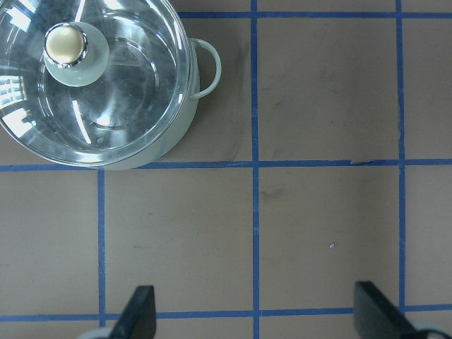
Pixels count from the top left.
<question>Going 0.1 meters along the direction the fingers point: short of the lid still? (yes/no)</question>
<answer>yes</answer>
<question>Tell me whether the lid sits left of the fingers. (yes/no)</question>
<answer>yes</answer>
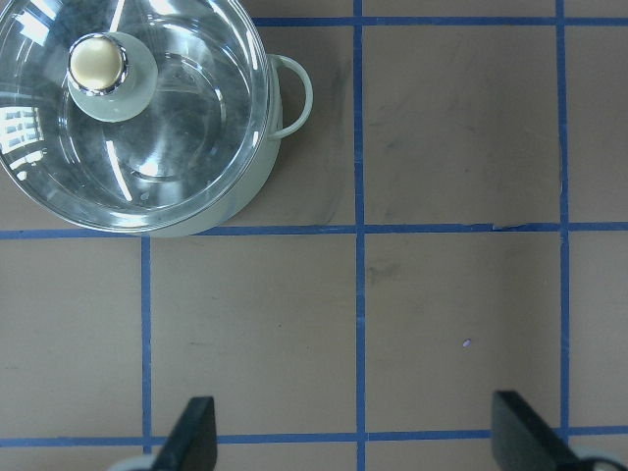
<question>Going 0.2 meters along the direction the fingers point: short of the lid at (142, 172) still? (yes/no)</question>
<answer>yes</answer>
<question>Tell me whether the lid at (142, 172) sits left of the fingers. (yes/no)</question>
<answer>yes</answer>
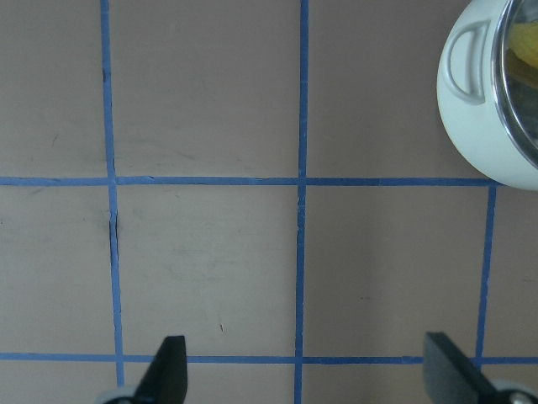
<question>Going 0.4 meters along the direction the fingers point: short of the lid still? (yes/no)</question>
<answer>no</answer>
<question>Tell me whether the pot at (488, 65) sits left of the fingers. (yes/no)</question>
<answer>no</answer>
